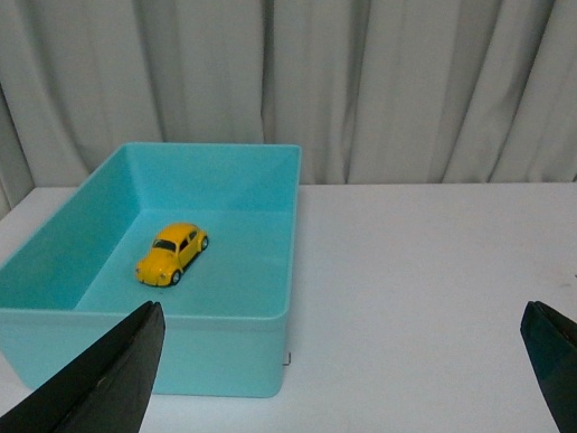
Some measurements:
[INFO] the spot at x=365, y=234 camera distance: 23.7in
[INFO] the box at pixel x=230, y=357 depth estimate: 13.2in
[INFO] the spot at x=372, y=9 distance from lens: 20.3in
[INFO] sensor-to-spot at x=355, y=224 distance: 24.6in
[INFO] the box at pixel x=230, y=357 to the spot at x=264, y=413 straight line: 2.6in
[INFO] larger camera distance the spot at x=181, y=339 or the spot at x=469, y=152: the spot at x=469, y=152
[INFO] the spot at x=413, y=389 observed depth: 15.1in
